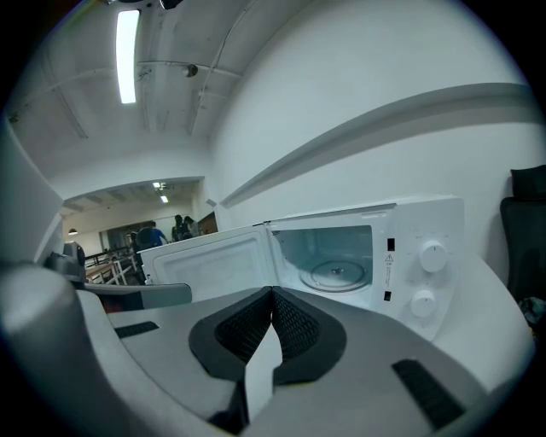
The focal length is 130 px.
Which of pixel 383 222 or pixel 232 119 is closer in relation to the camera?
pixel 383 222

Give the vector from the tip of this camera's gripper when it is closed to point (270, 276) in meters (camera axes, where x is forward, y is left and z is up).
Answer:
(0.291, 0.002, -0.124)

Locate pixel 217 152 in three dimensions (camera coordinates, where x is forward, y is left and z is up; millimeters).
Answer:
(2176, 1073, 1307)

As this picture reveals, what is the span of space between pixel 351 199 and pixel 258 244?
31.25 inches

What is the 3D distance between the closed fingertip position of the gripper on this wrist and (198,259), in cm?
26.0

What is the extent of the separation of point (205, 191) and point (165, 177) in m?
0.870

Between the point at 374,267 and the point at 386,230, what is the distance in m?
0.072

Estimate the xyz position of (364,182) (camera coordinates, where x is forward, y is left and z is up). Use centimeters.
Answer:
(74.5, -61.2, 26.1)

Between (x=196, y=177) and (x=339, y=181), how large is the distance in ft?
8.945

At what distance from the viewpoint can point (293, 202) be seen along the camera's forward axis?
50.05 inches

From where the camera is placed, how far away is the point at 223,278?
12.68 inches

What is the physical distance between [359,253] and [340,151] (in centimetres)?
75.8

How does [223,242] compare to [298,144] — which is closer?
[223,242]

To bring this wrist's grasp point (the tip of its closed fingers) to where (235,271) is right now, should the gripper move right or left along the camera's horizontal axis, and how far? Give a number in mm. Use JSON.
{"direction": "left", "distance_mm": 101}

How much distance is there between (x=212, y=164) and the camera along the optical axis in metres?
2.446

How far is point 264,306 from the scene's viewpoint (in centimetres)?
9.4

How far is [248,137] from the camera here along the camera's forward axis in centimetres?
136.0

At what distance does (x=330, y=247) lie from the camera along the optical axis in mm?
533

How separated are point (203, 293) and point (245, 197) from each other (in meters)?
1.761

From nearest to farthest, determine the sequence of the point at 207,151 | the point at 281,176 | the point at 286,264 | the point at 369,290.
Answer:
the point at 369,290, the point at 286,264, the point at 281,176, the point at 207,151

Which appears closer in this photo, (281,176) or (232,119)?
(281,176)

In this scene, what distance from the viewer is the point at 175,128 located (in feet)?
6.792

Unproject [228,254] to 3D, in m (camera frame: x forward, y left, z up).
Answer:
(0.333, 0.123, -0.091)

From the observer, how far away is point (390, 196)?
63.9 centimetres

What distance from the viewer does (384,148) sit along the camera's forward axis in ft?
1.959

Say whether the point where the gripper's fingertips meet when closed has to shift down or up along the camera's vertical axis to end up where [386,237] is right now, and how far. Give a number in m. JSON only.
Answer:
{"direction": "up", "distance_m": 0.026}

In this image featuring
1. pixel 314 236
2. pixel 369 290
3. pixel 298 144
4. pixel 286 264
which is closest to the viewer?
pixel 369 290
